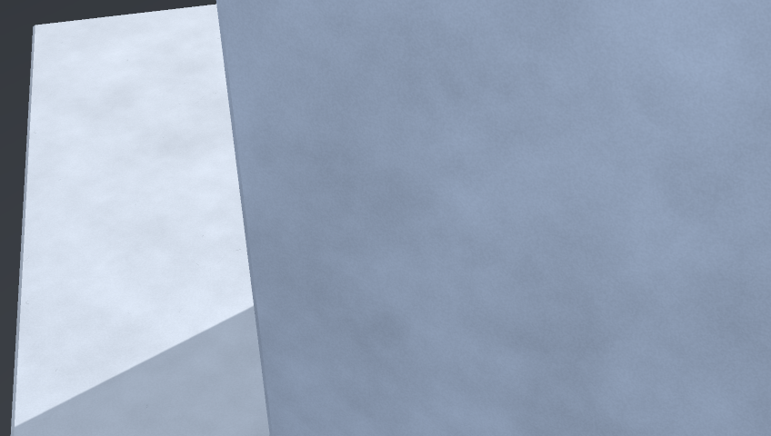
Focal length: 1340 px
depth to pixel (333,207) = 45.8 centimeters
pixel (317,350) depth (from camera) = 50.7 centimeters
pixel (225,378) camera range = 64.4 centimeters
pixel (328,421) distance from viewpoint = 52.9 centimeters
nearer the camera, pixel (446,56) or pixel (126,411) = Pixel (446,56)
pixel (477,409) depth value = 47.9 centimeters
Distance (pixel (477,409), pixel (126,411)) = 21.6 centimeters
